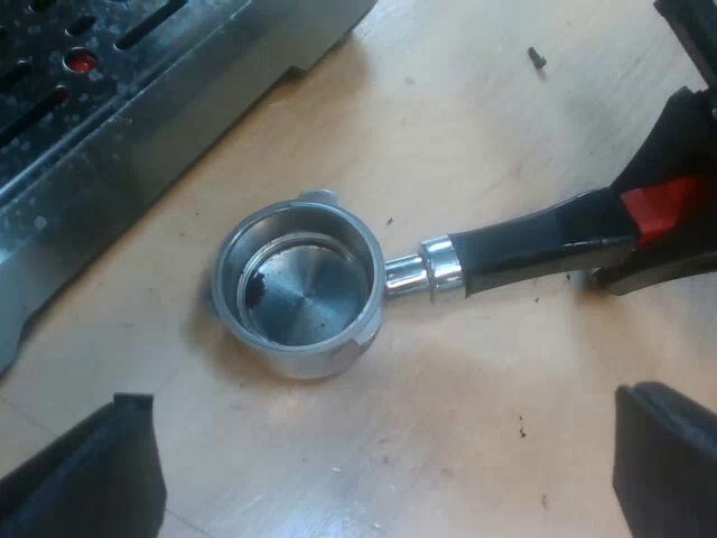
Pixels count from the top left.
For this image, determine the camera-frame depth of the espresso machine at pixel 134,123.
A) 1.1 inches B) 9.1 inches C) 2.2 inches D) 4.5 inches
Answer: B)
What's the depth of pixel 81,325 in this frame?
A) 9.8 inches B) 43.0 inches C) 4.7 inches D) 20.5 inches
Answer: A)
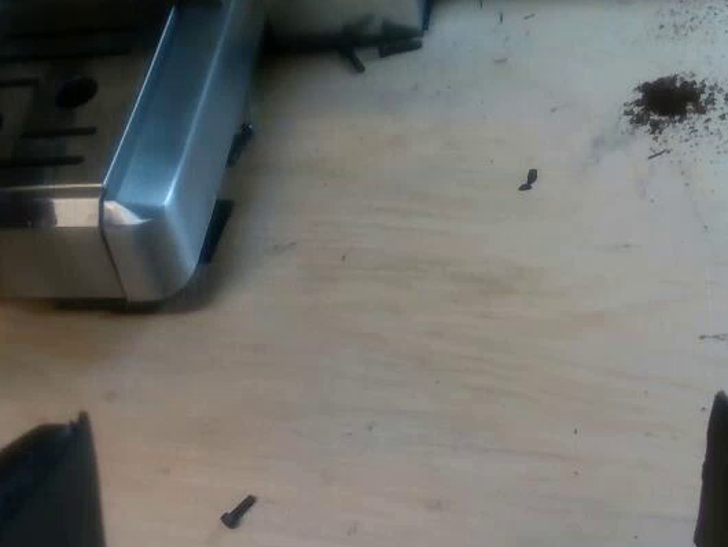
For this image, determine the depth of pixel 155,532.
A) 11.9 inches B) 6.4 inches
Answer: A)
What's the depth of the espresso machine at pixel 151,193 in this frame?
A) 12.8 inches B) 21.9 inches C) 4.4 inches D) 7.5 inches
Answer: A)
